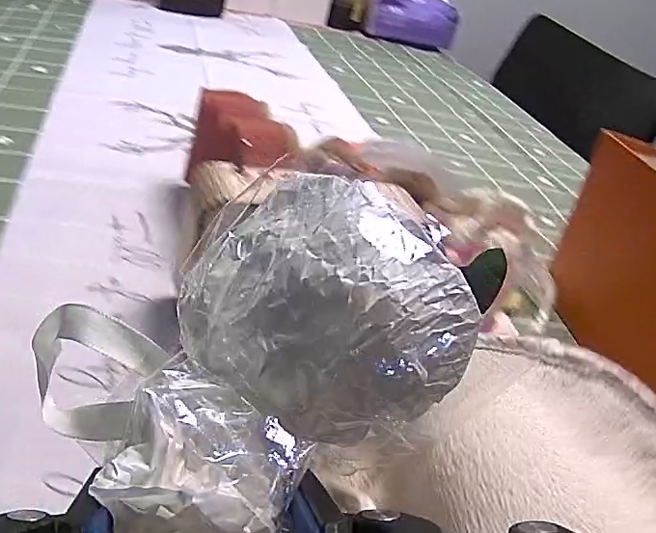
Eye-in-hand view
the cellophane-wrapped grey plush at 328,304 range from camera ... 14.2 cm.
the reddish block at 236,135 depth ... 36.6 cm.
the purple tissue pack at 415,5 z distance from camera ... 115.1 cm.
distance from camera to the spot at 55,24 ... 78.2 cm.
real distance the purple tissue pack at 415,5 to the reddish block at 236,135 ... 89.0 cm.
